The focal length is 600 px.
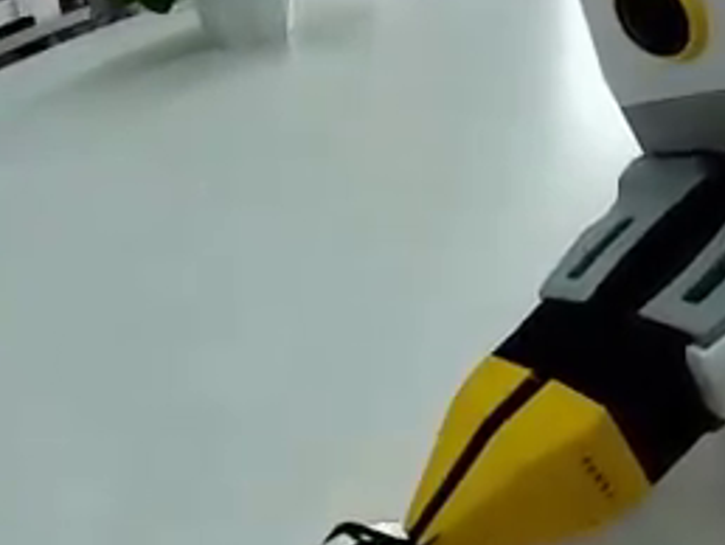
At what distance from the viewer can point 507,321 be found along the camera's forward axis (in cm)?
22.4

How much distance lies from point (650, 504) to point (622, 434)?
0.222 feet

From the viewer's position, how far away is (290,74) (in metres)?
0.55

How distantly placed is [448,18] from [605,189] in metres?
0.53

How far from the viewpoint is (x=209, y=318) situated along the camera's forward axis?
0.793 feet

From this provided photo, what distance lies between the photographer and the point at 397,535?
5.33 inches

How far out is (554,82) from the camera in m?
0.48

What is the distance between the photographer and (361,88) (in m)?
0.49

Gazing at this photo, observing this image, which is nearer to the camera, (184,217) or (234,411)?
(234,411)

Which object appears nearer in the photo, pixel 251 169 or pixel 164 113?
pixel 251 169

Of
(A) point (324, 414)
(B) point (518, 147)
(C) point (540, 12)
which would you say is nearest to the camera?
(A) point (324, 414)

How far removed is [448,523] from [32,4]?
2662 mm

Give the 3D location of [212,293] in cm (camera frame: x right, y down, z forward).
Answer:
(-6.6, 0.9, 25.8)

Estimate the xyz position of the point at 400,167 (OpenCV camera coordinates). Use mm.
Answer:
(22, -62, 348)

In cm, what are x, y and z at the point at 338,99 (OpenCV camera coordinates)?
(-2.1, -13.9, 46.8)

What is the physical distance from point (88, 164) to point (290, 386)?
0.30 metres

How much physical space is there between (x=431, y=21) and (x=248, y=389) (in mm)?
654

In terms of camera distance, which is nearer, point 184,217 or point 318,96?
point 184,217

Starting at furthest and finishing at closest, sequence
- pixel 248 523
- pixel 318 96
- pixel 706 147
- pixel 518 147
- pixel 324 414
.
pixel 318 96, pixel 518 147, pixel 324 414, pixel 248 523, pixel 706 147

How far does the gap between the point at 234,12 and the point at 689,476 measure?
2.296 ft

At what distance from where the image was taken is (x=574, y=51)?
0.57 m

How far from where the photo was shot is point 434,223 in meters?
0.29

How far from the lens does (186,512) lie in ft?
0.54
